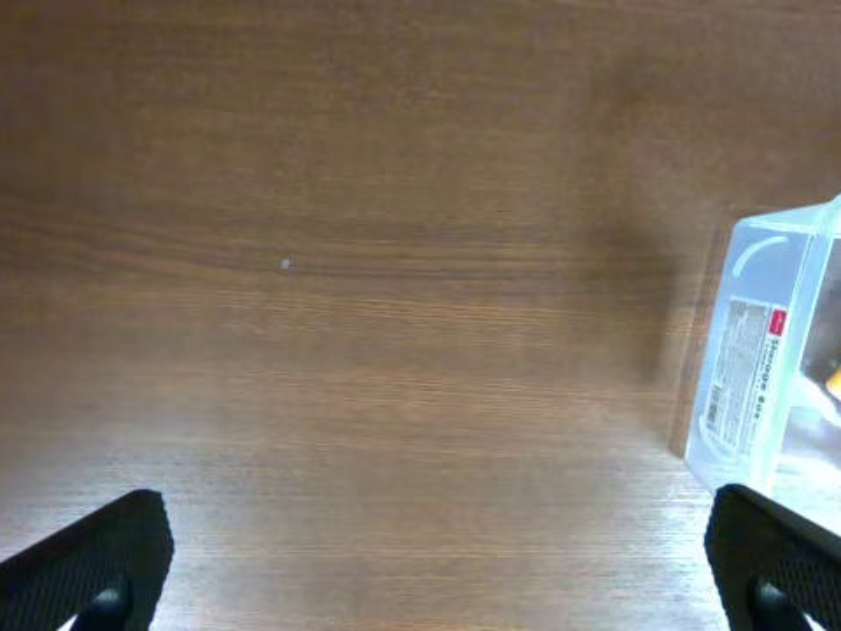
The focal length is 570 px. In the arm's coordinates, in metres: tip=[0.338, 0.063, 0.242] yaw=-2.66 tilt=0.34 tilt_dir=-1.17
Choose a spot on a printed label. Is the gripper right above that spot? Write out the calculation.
Printed label: pixel (740, 400)
Spot straight below the gripper: (431, 322)
Offset right in the picture ≈ 0.160 m
Offset up in the picture ≈ -0.032 m
Picture right, in the arm's axes = (cos(yaw), sin(yaw)) = (cos(-2.66), sin(-2.66)) = (-0.886, -0.463)
Picture up, in the arm's axes = (-sin(yaw), cos(yaw)) = (0.463, -0.886)
Move = offset right · picture right + offset up · picture up = 0.160 · (-0.886, -0.463) + (-0.032) · (0.463, -0.886) = (-0.157, -0.046) m
Goal = tip + move = (0.338, 0.063) + (-0.157, -0.046) = (0.181, 0.017) m
Distance to move = √((-0.157)² + (-0.046)²) = 0.164 m
Lined up (within 0.02 m)? 0.164 ≥ 0.02, so no
